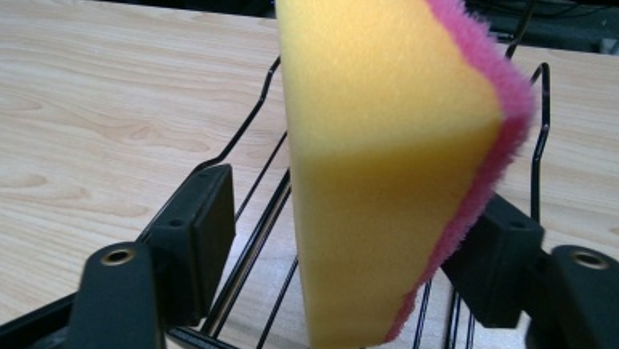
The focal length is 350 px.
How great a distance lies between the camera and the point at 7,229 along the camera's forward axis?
0.206 meters

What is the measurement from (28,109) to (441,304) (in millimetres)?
338

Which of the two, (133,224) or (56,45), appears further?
(56,45)

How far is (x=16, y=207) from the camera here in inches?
8.55

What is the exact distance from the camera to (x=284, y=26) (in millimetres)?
61

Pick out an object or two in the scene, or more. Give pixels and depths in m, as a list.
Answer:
- sponge (379, 162): 0.045 m

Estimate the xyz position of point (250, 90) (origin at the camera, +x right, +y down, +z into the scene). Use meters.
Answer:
(-0.047, -0.067, 0.280)

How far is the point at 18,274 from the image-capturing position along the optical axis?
187 millimetres

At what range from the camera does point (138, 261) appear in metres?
0.065

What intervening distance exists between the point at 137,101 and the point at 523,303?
0.289 m

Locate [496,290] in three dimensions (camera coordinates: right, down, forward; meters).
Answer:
(0.041, 0.026, 0.077)

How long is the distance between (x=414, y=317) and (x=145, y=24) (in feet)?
1.224

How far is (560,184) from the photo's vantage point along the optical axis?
0.206 m

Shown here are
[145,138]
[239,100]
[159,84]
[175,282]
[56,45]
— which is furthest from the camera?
[56,45]

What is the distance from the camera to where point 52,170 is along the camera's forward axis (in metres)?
0.236

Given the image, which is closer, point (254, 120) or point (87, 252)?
point (87, 252)

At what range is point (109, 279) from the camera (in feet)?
0.197

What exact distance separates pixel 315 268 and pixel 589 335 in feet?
0.146
